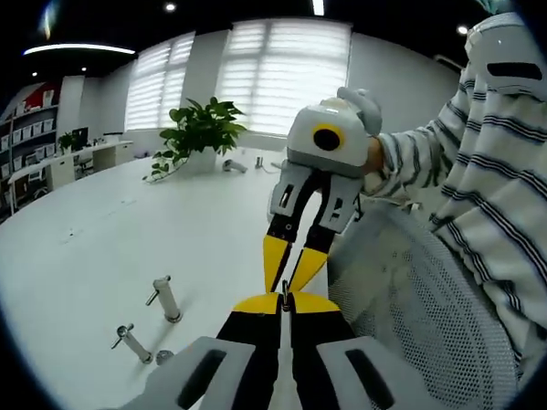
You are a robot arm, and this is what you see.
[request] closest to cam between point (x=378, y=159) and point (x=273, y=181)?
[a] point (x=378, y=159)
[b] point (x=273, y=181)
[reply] a
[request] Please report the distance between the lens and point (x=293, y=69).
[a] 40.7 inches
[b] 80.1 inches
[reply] b
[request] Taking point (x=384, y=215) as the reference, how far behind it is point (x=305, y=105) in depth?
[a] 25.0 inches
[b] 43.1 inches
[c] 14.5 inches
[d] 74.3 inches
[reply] d
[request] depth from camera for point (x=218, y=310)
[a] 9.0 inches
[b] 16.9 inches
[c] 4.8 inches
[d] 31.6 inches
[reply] a
